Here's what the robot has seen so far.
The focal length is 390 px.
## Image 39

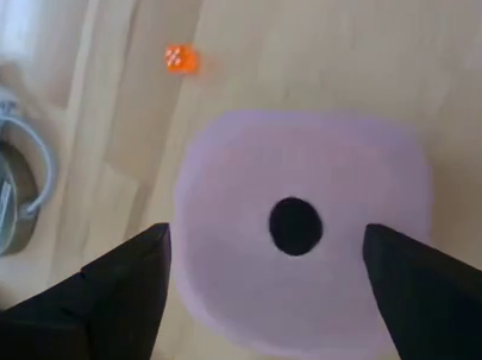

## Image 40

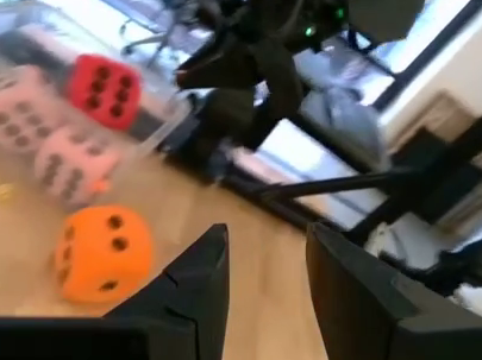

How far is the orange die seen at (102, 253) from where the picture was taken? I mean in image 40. 38.5 centimeters.
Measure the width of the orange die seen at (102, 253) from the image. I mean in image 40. 10.6 centimeters.
